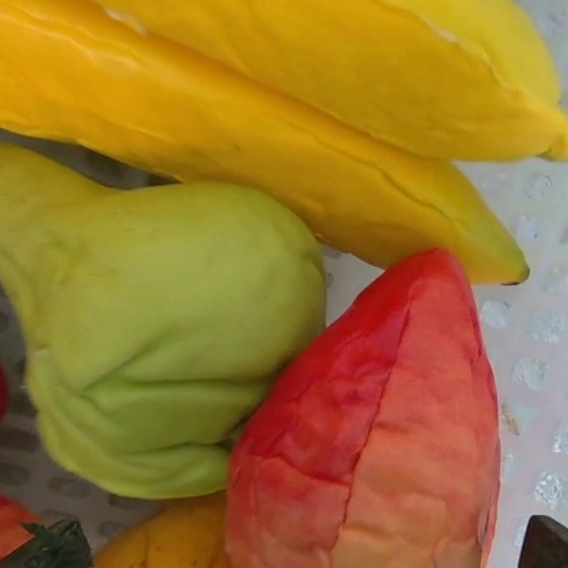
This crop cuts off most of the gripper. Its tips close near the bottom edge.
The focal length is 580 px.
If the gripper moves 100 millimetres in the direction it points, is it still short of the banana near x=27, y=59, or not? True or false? False
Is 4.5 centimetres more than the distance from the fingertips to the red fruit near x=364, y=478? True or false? True
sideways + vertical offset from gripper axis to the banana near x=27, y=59 The sideways and vertical offset from the gripper's axis to the banana near x=27, y=59 is 0.051 metres to the left and 0.073 metres up.
